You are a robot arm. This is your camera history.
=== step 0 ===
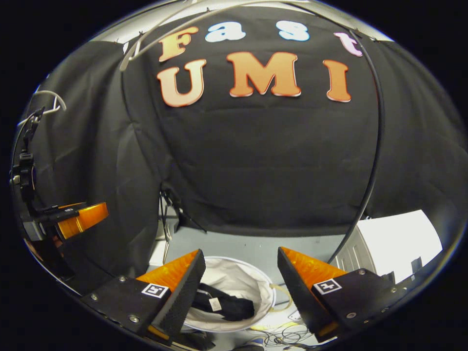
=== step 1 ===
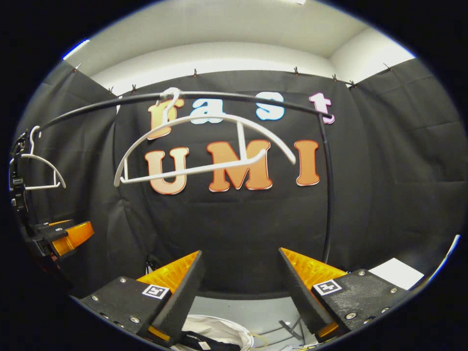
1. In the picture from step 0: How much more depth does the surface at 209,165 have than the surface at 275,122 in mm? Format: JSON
{"answer_mm": 177}
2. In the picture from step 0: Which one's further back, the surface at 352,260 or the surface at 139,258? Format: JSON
{"answer": "surface at 139,258"}
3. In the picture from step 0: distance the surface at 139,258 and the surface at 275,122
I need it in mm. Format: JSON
{"answer_mm": 1341}
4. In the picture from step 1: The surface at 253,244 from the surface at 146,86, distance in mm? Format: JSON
{"answer_mm": 1628}
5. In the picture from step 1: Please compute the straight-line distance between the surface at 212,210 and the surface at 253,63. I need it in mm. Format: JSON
{"answer_mm": 1327}
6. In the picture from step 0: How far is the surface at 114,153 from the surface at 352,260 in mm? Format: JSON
{"answer_mm": 1398}
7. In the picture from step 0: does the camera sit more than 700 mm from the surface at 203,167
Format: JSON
{"answer": true}
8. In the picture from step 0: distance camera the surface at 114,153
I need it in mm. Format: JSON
{"answer_mm": 786}
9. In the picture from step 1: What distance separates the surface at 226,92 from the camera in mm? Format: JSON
{"answer_mm": 958}
